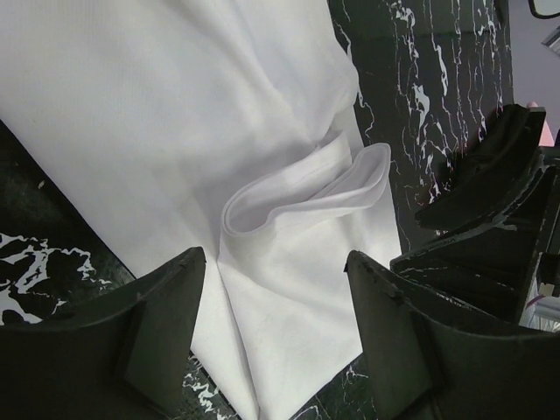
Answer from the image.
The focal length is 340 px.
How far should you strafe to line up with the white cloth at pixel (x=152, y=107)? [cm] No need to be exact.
6 to the left
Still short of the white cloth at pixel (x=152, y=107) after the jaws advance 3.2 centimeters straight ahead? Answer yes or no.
yes
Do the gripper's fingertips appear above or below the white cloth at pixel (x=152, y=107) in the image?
below
